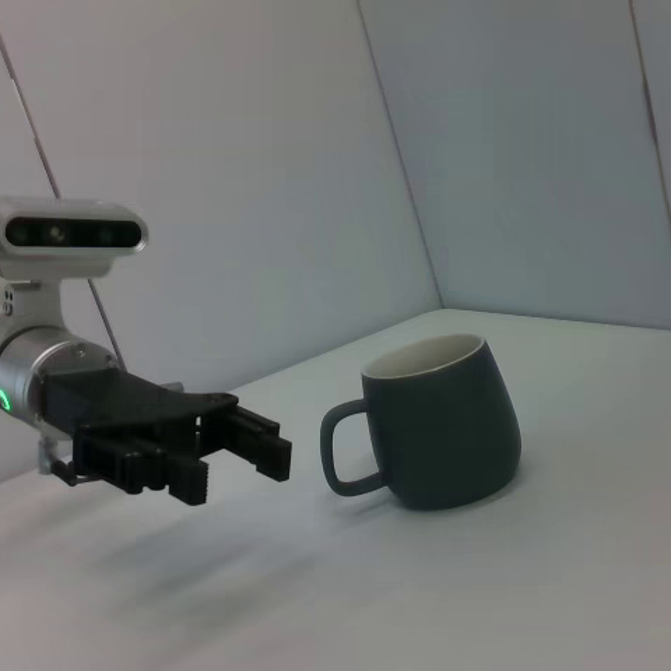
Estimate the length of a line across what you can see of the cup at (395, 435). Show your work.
Real span ≈ 13.0 cm
Opposite edges: (322, 457), (511, 403)
Apparent span = √((511 - 322)² + (457 - 403)²) = 197 px
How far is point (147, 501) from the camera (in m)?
0.661
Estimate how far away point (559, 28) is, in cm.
70.5
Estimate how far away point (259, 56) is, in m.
0.921
